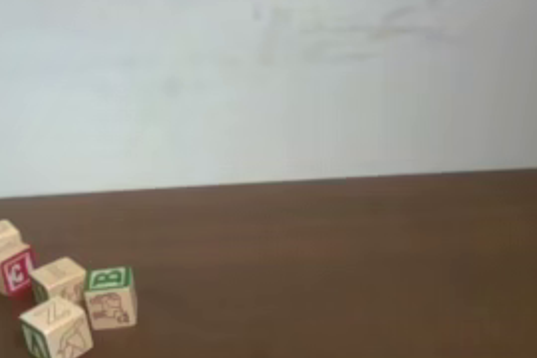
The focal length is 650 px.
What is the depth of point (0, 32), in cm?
57.0
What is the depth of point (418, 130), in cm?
59.2
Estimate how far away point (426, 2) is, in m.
0.535
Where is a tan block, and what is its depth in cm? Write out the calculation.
Pixel: (56, 329)
Opposite edges: (28, 347), (84, 318)
Apparent span = √((84 - 28)² + (347 - 318)²) = 63 px
Actual span ≈ 4.1 cm
Depth = focal length · actual span / apparent span = 650 · 4.1 / 63 = 42.3 cm
